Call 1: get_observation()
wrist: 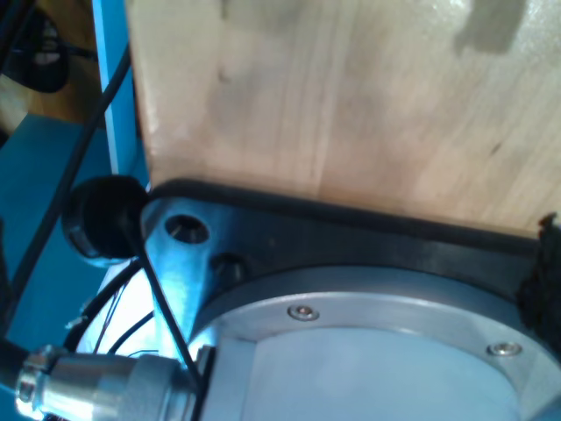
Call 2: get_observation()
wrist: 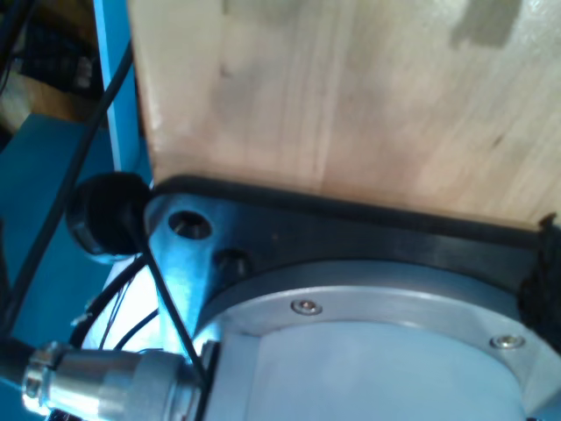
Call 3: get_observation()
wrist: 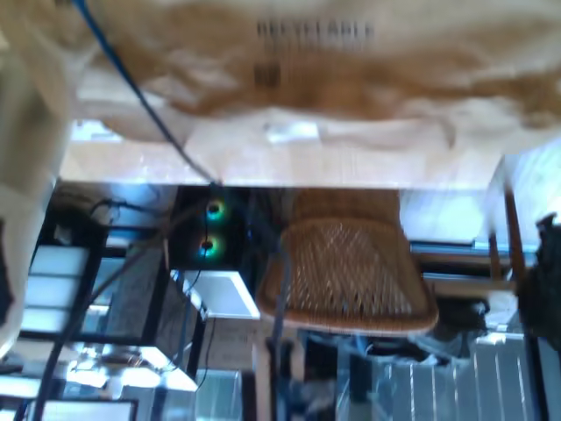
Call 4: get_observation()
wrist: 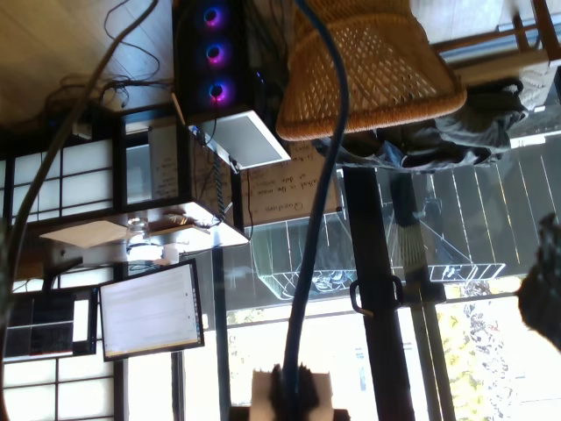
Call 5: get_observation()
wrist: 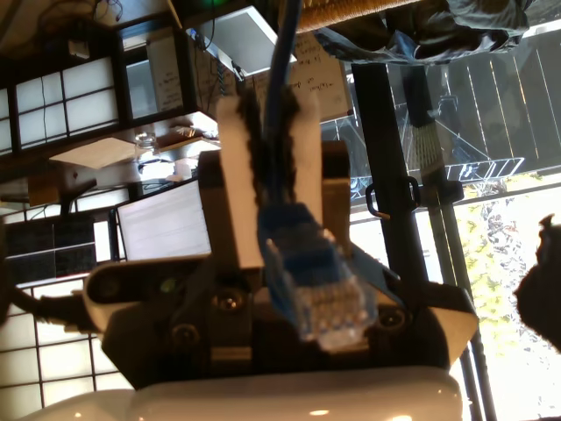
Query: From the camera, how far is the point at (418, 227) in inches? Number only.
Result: 113
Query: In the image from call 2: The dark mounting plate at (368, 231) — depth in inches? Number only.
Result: 5
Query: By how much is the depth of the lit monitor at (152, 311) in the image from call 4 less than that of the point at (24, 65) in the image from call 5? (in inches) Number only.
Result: 22
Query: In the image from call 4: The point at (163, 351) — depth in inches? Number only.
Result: 79
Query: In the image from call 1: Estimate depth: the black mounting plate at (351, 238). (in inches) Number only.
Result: 5
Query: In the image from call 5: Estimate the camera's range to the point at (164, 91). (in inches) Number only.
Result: 100
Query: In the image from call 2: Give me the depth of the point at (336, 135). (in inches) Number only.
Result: 5
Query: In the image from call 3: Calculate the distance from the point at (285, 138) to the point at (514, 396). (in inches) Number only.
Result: 119
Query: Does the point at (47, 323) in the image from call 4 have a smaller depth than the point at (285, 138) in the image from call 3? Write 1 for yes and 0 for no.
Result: 0
